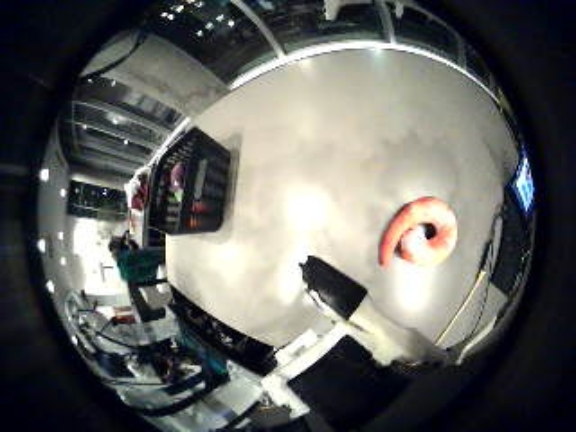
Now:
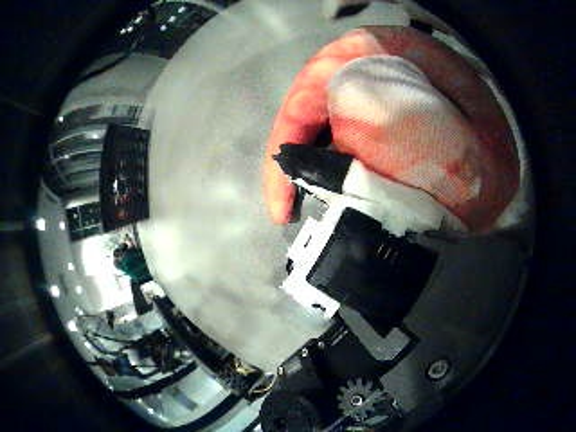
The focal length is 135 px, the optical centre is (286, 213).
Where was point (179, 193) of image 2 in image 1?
[307, 224]
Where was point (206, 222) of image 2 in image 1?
[337, 245]
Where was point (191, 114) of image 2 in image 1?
[325, 177]
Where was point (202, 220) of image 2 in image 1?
[333, 244]
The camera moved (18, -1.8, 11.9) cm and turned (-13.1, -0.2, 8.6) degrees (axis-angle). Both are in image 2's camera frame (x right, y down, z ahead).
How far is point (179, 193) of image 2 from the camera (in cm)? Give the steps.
In image 1: (307, 224)
Lens distortion: too large to triangulate
Estimated depth ≈ 14.6 cm
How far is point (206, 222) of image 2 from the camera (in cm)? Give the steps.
In image 1: (337, 245)
Lens distortion: too large to triangulate
Estimated depth ≈ 12.4 cm
